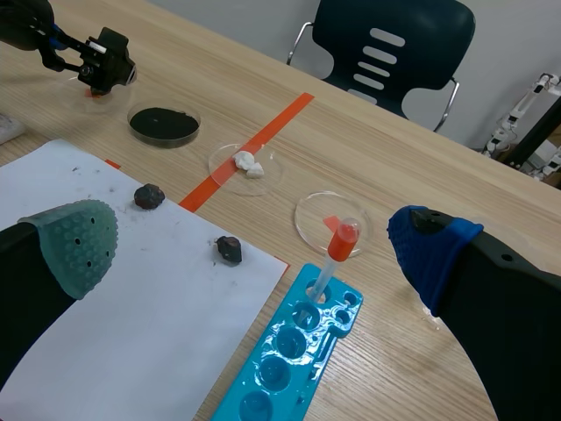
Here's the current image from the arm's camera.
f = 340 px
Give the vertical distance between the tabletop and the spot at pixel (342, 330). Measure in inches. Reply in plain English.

Its height is 1.3 in.

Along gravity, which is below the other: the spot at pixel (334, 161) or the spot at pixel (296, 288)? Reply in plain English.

The spot at pixel (334, 161) is lower.

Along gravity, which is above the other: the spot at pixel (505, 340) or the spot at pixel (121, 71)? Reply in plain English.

The spot at pixel (505, 340) is higher.

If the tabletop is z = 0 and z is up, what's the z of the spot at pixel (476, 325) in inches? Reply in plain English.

Its height is 8.6 in.

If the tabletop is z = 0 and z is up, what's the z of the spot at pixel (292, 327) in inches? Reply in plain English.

It's 1.0 in up.

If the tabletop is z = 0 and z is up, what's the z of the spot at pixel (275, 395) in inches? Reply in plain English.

It's 1.2 in up.

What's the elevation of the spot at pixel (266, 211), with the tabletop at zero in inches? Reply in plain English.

Its height is 0.0 in.

